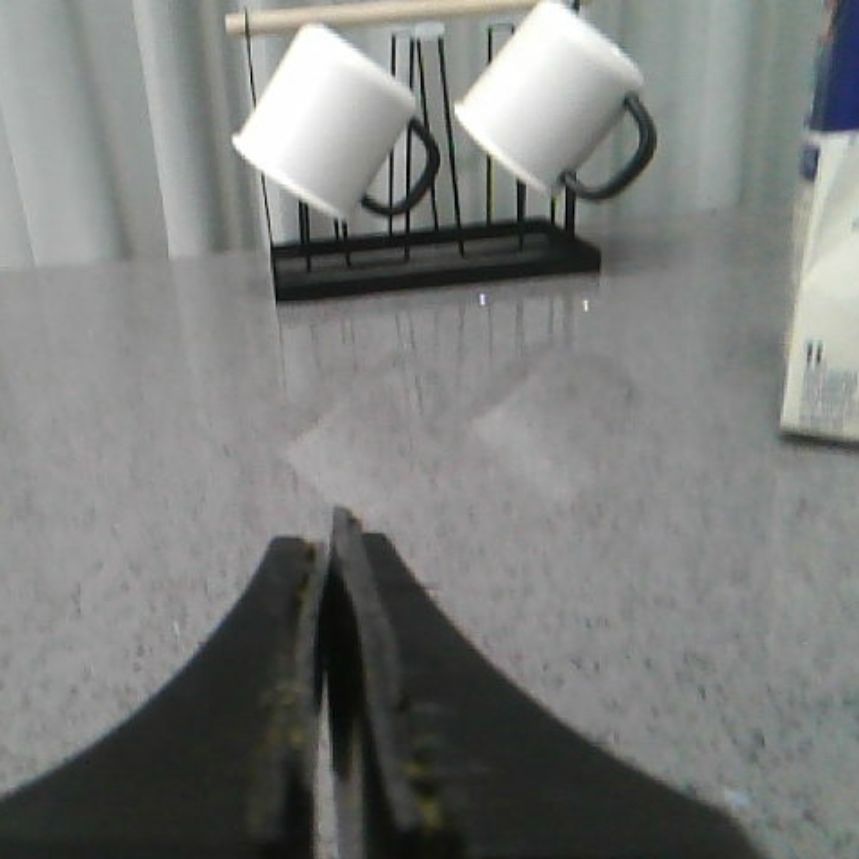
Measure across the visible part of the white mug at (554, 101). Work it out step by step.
True size ≈ 11.3 cm
Endpoints: (497, 56), (641, 170)
Apparent size = √((641 - 497)² + (170 - 56)²) = 184 px
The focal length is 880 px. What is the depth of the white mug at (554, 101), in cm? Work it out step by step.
Depth = focal length · true size / apparent size = 880 · 11.3 / 184 = 54.0 cm
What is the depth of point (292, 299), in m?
0.599
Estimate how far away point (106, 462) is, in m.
0.389
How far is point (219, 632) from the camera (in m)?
0.090
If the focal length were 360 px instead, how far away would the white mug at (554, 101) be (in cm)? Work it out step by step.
Depth = focal length · true size / apparent size = 360 · 11.3 / 184 = 22.1 cm
